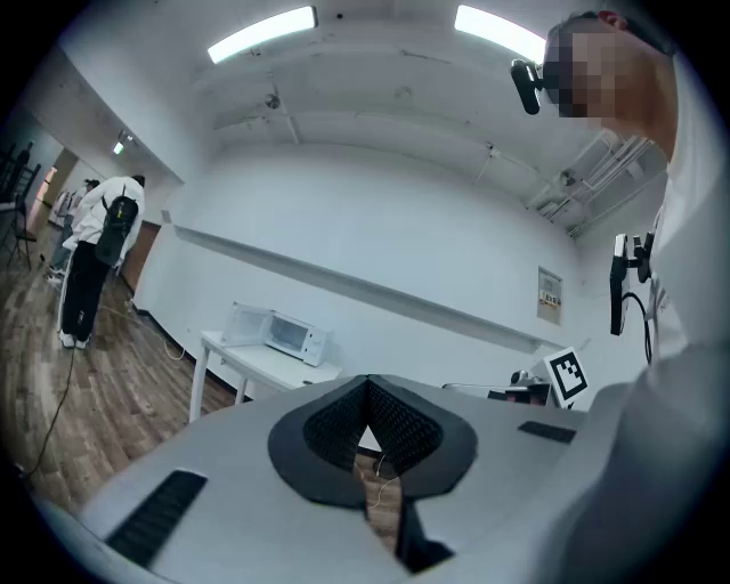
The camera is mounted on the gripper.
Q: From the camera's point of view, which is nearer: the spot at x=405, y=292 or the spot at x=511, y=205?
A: The spot at x=405, y=292.
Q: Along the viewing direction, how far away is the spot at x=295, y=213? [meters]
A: 1.57 m.
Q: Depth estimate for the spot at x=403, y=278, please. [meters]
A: 1.39 m.
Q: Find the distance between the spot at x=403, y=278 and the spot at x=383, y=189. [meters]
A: 0.97 m.
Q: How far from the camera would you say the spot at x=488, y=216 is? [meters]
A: 1.54 m.
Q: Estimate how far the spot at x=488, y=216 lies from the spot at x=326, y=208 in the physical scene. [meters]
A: 1.71 m.
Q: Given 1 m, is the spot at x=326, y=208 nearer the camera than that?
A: Nope.
